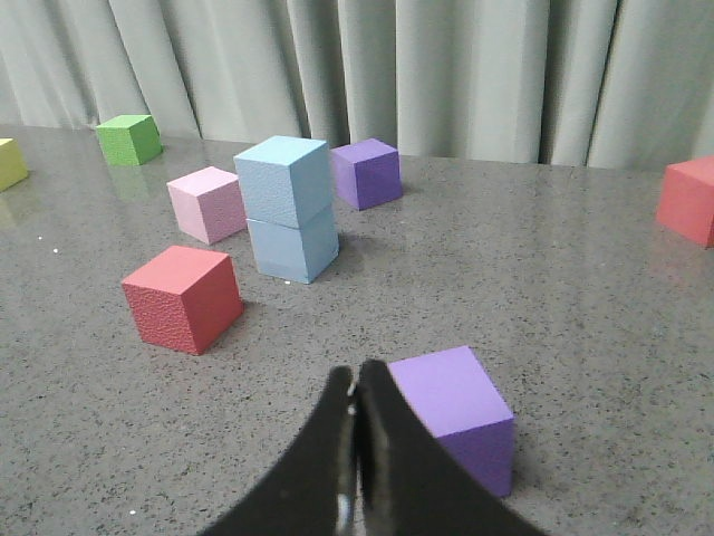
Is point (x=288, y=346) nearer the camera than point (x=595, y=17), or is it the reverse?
point (x=288, y=346)
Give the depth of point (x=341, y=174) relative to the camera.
roughly 652 millimetres
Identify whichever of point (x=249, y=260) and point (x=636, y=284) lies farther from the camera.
point (x=249, y=260)
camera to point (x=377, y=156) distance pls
roughly 624 millimetres
